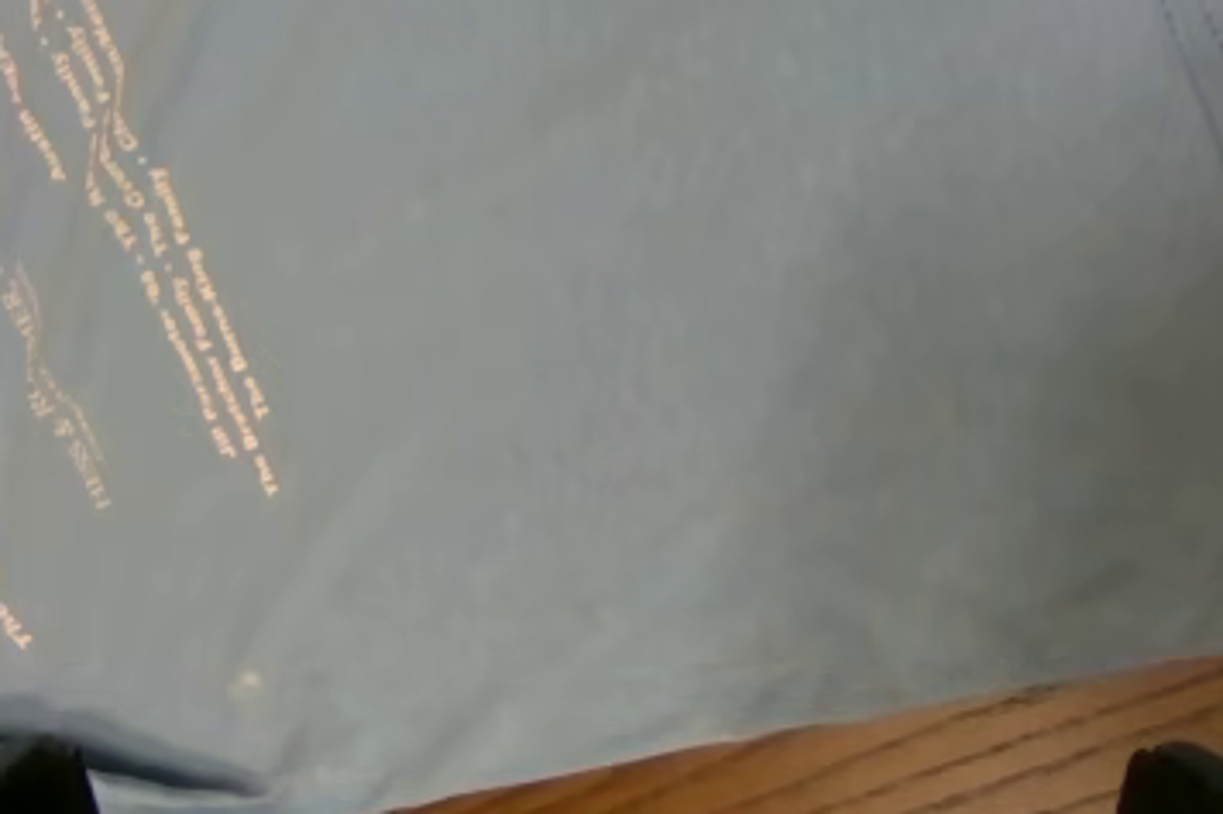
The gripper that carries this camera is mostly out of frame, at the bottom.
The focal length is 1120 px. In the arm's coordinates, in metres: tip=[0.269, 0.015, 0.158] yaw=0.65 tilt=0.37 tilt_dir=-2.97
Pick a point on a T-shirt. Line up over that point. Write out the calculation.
T-shirt: pixel (448, 286)
Going straight down, the gripper lands at: (853, 368)
Error right in the image ~ -0.101 m
Error up in the image ~ 0.011 m
Image right, in the arm's axes = (cos(yaw), sin(yaw)) = (cos(0.65), sin(0.65)) = (0.796, 0.605)
Image up, in the arm's axes = (-sin(yaw), cos(yaw)) = (-0.605, 0.796)
Move = error right * image right + error up * image up = -0.101 * (0.796, 0.605) + 0.011 * (-0.605, 0.796) = (-0.087, -0.052) m
New position = tip + move = (0.269, 0.015) + (-0.087, -0.052) = (0.182, -0.037) m
Distance to move = sqrt((-0.087)**2 + (-0.052)**2) = 0.101 m
Lined up before moving (within 0.02 m)? 0.101 >= 0.02, so no
